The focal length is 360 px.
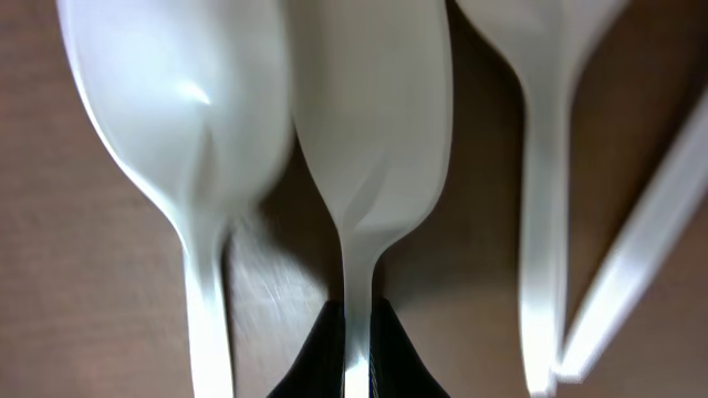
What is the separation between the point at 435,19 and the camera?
2.62 inches

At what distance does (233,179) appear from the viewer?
79 mm

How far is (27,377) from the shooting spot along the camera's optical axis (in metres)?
0.11

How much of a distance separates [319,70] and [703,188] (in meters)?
0.09

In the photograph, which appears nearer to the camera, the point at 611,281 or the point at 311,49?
the point at 311,49

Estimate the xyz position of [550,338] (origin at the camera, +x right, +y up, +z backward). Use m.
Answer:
(0.058, -0.041, -0.104)

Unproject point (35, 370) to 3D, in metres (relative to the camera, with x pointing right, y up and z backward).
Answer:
(-0.095, -0.052, -0.107)

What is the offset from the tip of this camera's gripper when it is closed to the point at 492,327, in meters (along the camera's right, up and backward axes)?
(0.041, -0.003, -0.008)

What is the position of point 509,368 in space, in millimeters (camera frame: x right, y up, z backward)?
(49, -53, -110)

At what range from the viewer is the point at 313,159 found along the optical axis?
0.08m

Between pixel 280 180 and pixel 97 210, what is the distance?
0.147ft

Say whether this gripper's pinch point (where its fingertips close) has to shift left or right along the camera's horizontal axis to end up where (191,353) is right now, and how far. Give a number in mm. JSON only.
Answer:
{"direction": "left", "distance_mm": 47}

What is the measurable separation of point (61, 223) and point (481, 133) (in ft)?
0.33

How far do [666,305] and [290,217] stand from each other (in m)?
0.11

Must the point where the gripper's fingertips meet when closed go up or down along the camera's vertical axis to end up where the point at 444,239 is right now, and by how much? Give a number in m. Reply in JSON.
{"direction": "up", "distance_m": 0.024}

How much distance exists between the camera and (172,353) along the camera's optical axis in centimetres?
10.5

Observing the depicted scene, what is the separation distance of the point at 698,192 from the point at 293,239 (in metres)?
0.10

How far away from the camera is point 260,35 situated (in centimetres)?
6.6

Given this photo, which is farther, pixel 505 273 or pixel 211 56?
pixel 505 273

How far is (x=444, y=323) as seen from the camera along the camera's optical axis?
101 millimetres

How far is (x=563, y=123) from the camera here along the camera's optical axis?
77 mm

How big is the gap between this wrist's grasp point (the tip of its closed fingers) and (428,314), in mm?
23

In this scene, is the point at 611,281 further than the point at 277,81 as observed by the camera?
Yes

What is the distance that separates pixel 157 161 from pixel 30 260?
48 millimetres

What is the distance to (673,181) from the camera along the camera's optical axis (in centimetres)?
8.3
